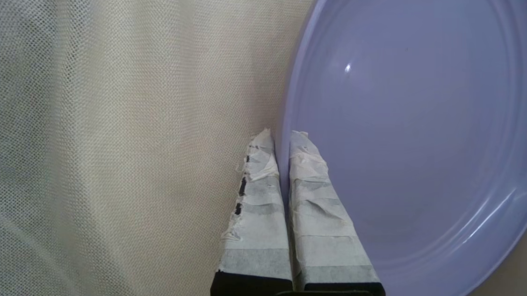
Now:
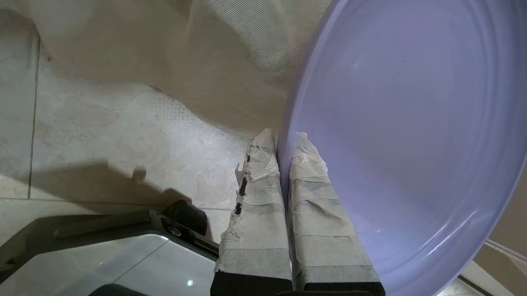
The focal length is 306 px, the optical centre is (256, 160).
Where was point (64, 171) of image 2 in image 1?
out of view
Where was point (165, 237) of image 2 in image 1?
out of view
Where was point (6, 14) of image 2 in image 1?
out of view
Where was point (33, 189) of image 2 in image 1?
out of view
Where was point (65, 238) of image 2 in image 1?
out of view
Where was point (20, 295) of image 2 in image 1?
out of view
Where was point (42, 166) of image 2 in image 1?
out of view
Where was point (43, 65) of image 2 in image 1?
out of view
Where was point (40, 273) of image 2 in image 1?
out of view
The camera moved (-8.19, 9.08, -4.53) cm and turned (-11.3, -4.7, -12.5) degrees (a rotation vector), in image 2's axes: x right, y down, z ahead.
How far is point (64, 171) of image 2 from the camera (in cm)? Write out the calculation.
Same point in image 1: out of view, so can't triangulate
Depth by eye ≈ 56.7 cm
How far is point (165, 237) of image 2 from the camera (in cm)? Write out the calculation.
Same point in image 1: out of view, so can't triangulate
Depth by eye ≈ 42.3 cm
